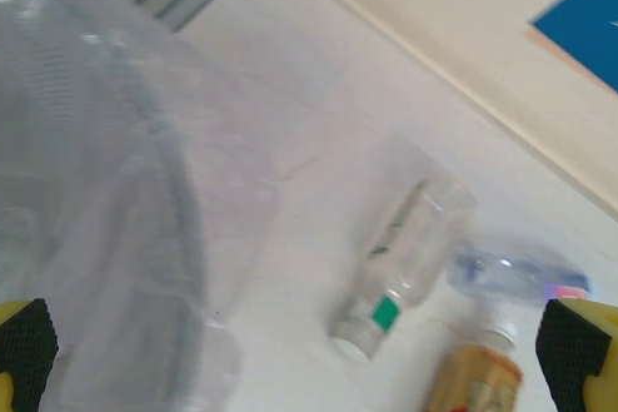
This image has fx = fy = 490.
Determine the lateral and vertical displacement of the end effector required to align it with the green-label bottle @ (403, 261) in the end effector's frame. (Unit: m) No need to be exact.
Move 0.11 m right and 0.23 m down.
